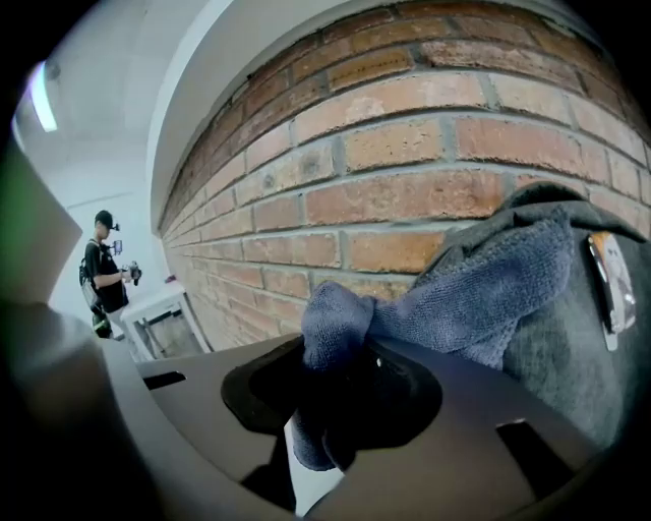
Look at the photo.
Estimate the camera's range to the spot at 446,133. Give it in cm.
Looks like 10.3 centimeters.
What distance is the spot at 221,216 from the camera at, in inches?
Maybe 13.0 inches.
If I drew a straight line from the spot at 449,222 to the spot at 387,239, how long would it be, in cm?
Somewhere around 6.6 centimeters.
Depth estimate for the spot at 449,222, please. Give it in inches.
About 5.0 inches from the camera.
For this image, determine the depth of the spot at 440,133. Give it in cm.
Approximately 10.5 centimeters.
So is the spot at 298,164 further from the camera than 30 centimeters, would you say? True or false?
false
